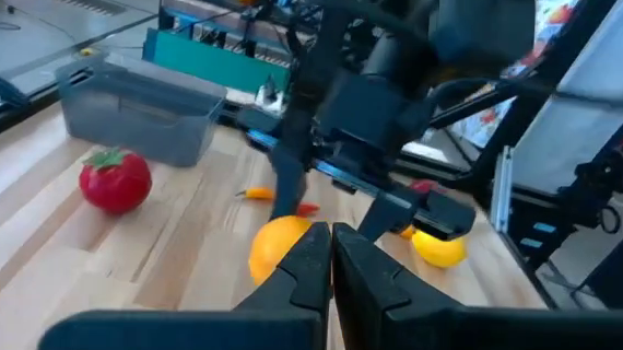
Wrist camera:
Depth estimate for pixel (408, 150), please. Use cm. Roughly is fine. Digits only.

75

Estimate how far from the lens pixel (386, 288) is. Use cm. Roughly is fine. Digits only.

7

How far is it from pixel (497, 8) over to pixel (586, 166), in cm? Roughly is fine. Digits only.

67

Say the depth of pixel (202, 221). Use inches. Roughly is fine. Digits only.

16

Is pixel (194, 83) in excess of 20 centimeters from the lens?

yes

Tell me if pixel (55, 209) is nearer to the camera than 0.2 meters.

no

